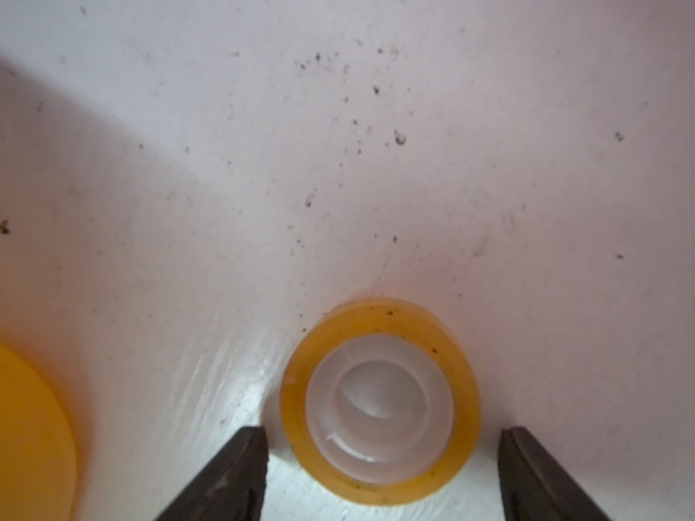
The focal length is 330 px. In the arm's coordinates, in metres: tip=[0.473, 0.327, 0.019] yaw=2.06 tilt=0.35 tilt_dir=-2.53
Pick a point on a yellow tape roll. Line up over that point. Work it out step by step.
Yellow tape roll: pixel (379, 399)
Where the gripper would land: (395, 441)
Error right in the picture: about -0.005 m
Error up in the picture: about 0.013 m
Picture right, in the arm's axes = (cos(yaw), sin(yaw)) = (cos(2.06), sin(2.06)) = (-0.470, 0.883)
Picture up, in the arm's axes = (-sin(yaw), cos(yaw)) = (-0.883, -0.470)
Move = error right * picture right + error up * picture up = -0.005 * (-0.470, 0.883) + 0.013 * (-0.883, -0.470) = (-0.009, -0.011) m
Goal = tip + move = (0.473, 0.327) + (-0.009, -0.011) = (0.464, 0.316) m
Length of the move = sqrt((-0.009)^2 + (-0.011)^2) = 0.014 m
Lined up already (within 0.02 m)? 0.014 < 0.02, so yes
